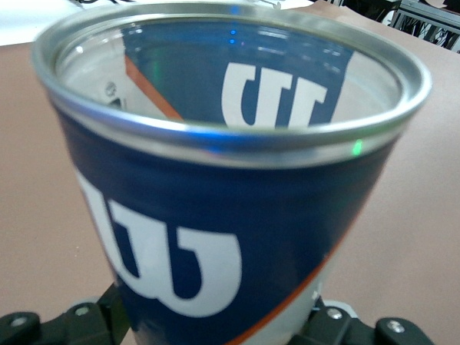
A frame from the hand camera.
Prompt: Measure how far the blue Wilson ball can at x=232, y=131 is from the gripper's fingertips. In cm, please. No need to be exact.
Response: 13 centimeters.

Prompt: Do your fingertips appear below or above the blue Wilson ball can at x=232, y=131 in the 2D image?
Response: Below.

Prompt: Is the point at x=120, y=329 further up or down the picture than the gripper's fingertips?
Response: Down.

